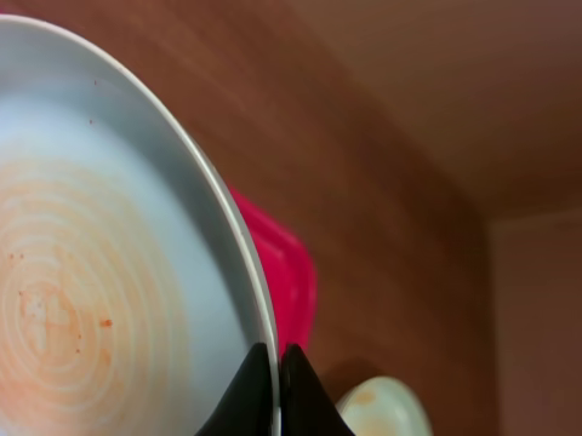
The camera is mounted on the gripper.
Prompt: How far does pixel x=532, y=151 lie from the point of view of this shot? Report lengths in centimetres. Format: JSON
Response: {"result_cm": 63.3}

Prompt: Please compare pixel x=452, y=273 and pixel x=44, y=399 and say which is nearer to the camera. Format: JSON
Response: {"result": "pixel x=44, y=399"}

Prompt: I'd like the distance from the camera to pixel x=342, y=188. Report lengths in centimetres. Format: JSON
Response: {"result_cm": 46.4}

